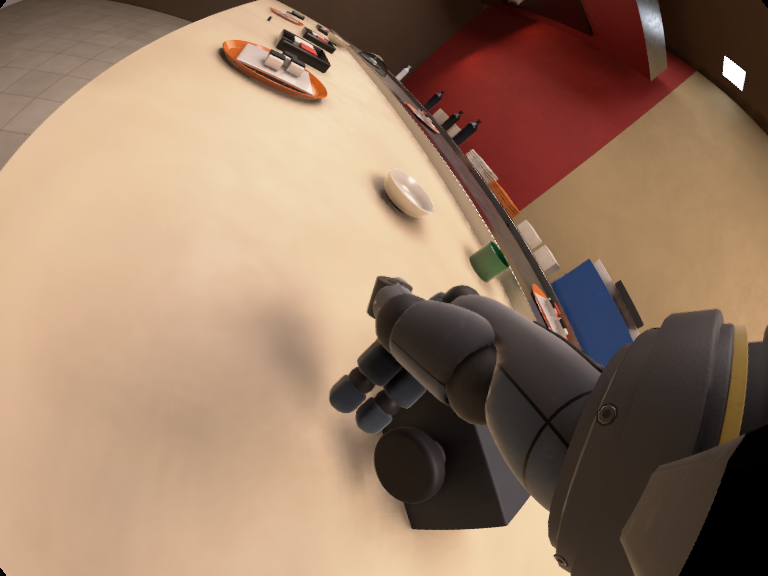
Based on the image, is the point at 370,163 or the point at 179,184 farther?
the point at 370,163

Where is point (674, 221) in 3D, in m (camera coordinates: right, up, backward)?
(2.227, 0.510, -1.337)

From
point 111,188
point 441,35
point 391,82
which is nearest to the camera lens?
point 111,188

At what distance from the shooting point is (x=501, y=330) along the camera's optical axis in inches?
2.86

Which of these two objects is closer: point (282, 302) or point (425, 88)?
point (282, 302)

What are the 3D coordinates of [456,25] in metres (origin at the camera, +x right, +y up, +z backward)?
(1.271, 4.600, -3.402)

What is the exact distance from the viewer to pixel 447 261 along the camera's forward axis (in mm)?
467

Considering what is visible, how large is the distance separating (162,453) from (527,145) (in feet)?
10.32

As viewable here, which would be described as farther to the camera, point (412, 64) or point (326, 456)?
point (412, 64)

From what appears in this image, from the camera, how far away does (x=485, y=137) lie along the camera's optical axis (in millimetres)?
2755

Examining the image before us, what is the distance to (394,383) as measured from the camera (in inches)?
5.42

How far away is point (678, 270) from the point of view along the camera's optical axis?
1.30m

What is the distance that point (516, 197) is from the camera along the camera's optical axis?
242.9 cm

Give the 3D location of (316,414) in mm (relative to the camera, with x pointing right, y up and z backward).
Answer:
(-45, -84, -173)

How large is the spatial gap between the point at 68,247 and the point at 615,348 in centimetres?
174.0

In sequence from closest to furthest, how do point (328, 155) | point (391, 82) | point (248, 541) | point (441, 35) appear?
point (248, 541)
point (328, 155)
point (391, 82)
point (441, 35)

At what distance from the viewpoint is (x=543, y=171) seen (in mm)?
2240

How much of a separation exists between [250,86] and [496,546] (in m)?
0.70

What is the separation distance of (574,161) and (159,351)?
2895 millimetres

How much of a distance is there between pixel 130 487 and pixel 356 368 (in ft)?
0.45

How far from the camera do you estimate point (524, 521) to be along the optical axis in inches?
9.44

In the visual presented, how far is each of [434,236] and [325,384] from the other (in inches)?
14.17

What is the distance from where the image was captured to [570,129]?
2.04 m
